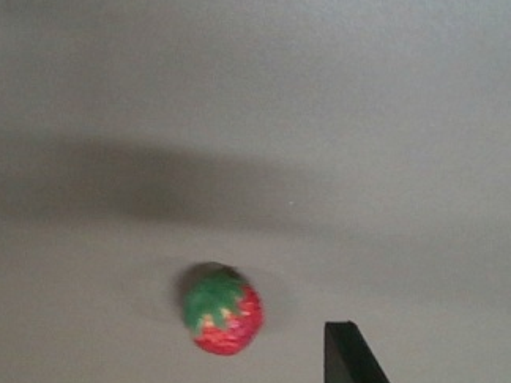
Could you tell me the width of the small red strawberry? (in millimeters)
29 millimeters
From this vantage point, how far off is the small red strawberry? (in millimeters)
235 millimeters
